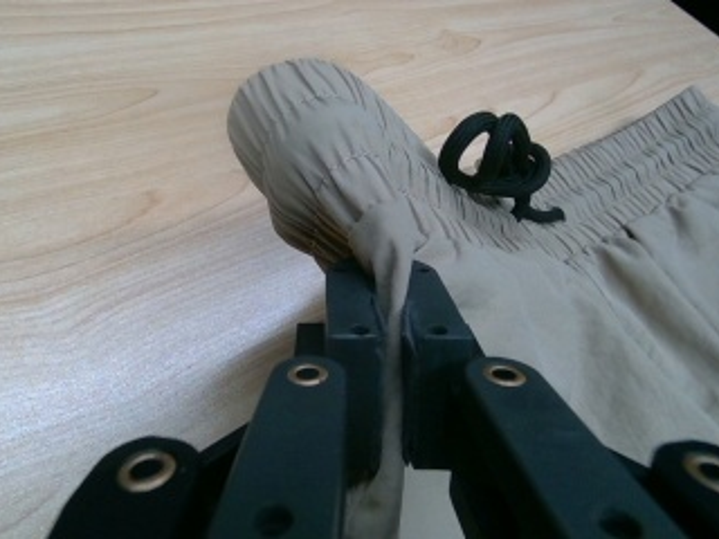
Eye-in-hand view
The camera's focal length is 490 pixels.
[request] Range to the point at (255,250)? [cm]
[reply] Roughly 19.8 centimeters.
[request] Give me the depth of the fabric at (392,270). [cm]
If it isn't there, say 'unknown'.
[reply] I'd say 9.9 centimeters.
[request] Looking at this photo, what's the depth of the waistband at (313,144)? [cm]
If it isn't there, say 'unknown'.
[reply] Close to 11.1 centimeters.
